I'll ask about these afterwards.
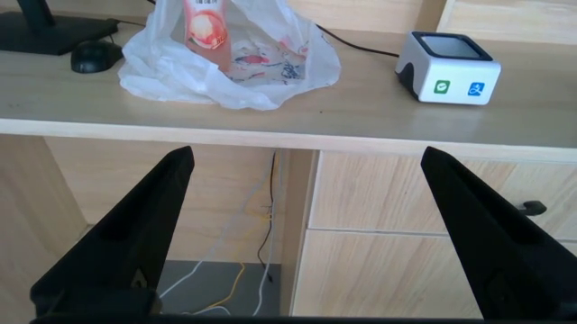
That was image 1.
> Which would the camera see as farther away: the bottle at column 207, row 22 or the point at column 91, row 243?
the bottle at column 207, row 22
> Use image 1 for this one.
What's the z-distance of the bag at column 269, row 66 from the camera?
approx. 46.8 centimetres
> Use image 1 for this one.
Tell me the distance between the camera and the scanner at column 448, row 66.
approx. 37.6 centimetres
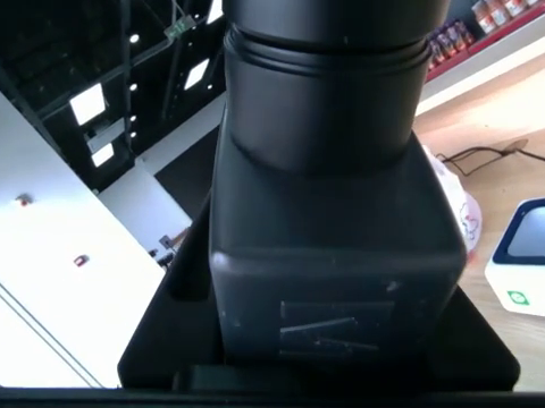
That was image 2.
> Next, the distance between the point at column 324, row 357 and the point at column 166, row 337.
approx. 3.0 centimetres
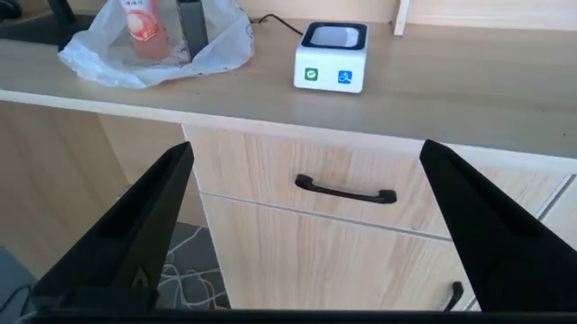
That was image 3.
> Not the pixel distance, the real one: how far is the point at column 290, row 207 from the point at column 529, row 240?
approx. 38.8 centimetres
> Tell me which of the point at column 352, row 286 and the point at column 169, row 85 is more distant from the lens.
the point at column 352, row 286
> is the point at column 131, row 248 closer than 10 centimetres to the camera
yes
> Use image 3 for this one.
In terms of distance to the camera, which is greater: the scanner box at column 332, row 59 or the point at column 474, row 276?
the scanner box at column 332, row 59
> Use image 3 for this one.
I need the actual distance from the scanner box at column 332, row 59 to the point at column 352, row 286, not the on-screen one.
approx. 41.8 centimetres
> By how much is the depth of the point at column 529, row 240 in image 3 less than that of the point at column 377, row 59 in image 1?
47.1 centimetres
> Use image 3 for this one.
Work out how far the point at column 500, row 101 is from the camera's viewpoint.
approx. 40.1 centimetres
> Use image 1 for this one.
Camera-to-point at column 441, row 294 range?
approx. 51.4 centimetres
